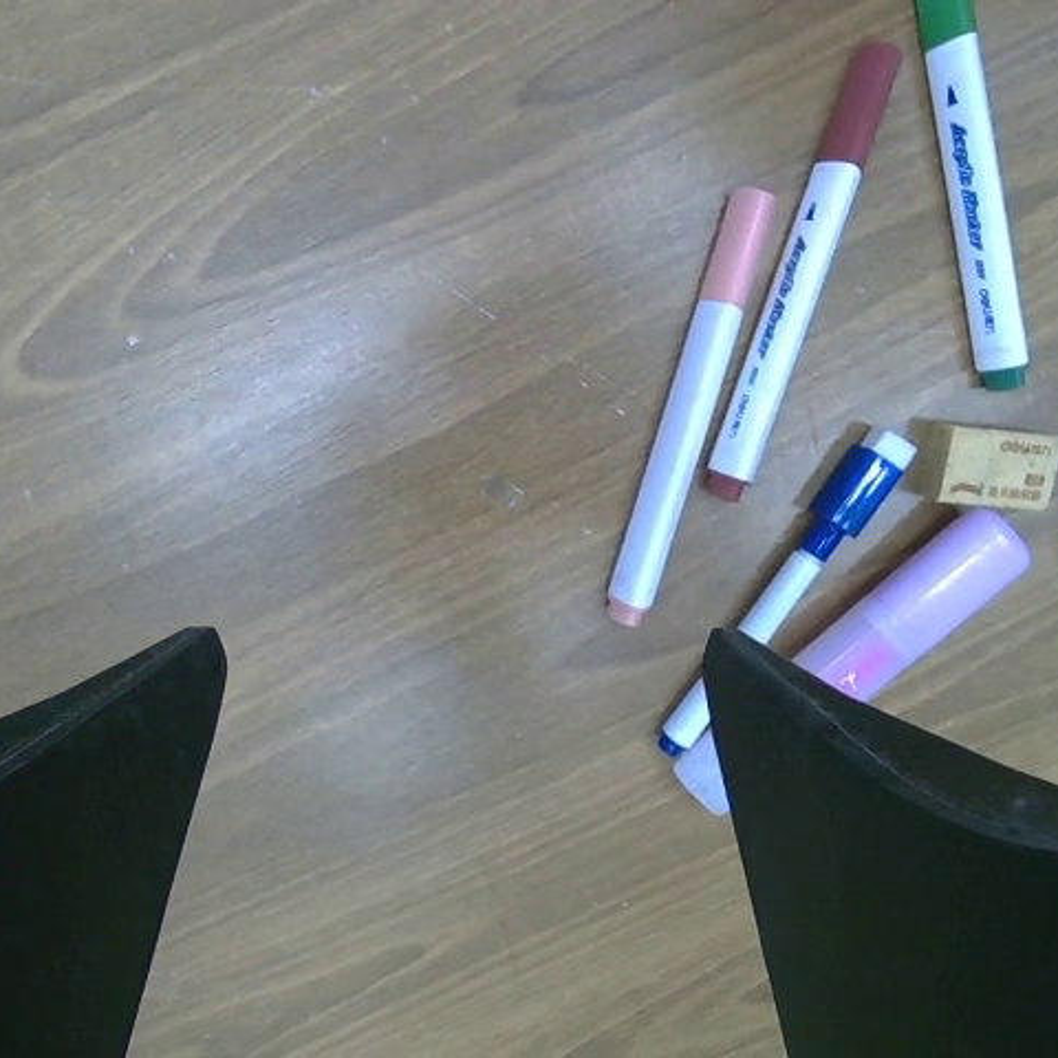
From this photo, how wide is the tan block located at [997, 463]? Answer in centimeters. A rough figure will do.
2 cm
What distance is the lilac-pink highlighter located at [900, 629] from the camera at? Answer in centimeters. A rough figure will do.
24 cm
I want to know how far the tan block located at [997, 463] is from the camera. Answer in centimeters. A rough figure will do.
24 cm
